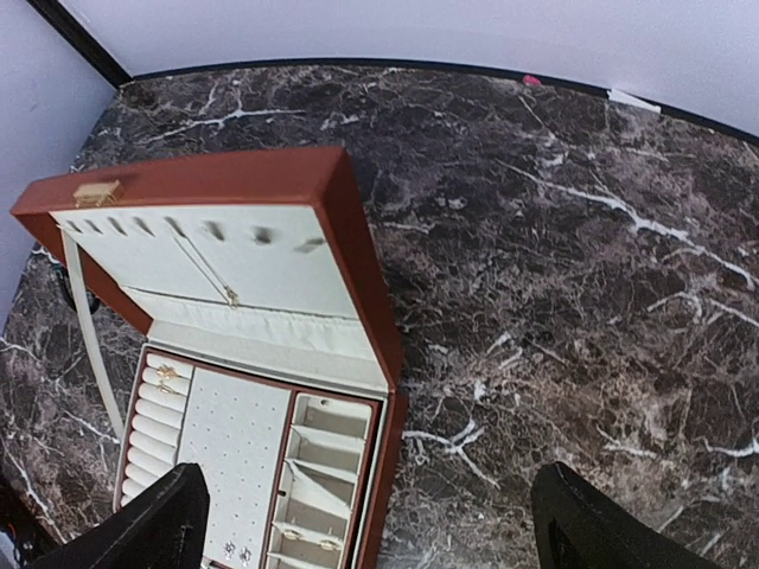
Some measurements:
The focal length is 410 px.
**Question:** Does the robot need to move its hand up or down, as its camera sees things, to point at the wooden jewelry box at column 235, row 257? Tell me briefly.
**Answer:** Up in the wrist-cam view.

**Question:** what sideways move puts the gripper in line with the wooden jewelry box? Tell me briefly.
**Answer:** Something like 70 mm to the left.

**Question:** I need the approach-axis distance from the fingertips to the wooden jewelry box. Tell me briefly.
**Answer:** Looks like 127 mm.

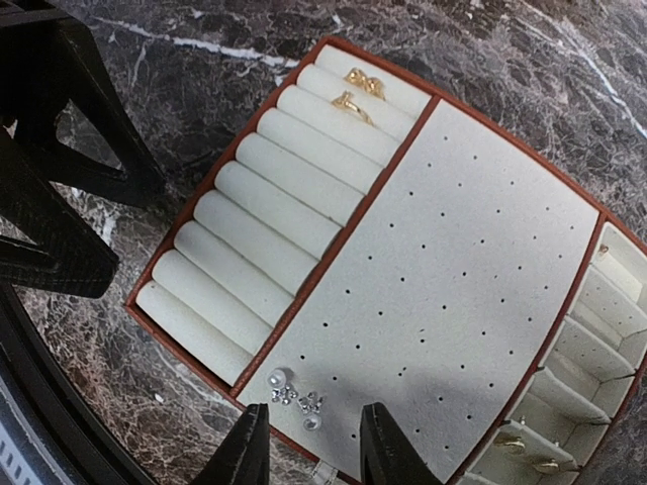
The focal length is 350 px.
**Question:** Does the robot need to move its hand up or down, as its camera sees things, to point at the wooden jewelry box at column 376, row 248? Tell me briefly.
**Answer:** Up in the wrist-cam view.

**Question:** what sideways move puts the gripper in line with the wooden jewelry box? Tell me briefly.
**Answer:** Something like 22 mm to the right.

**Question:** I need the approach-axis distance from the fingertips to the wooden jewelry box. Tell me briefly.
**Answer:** Looks like 50 mm.

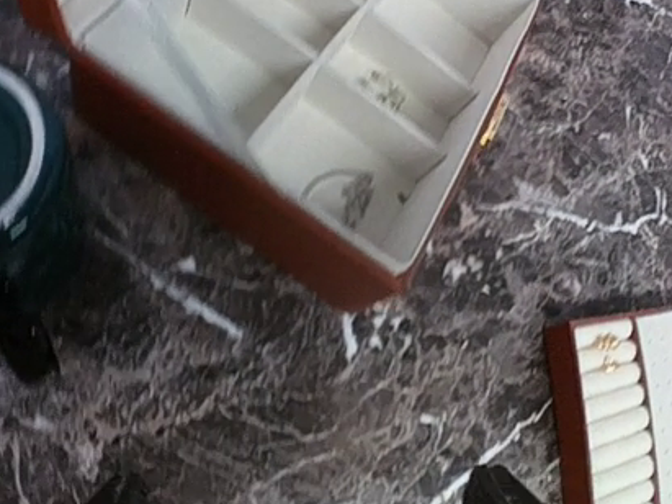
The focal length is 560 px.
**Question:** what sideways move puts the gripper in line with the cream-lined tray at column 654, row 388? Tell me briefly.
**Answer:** Something like 219 mm to the right.

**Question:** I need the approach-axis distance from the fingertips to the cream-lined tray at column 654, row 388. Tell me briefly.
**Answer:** Looks like 155 mm.

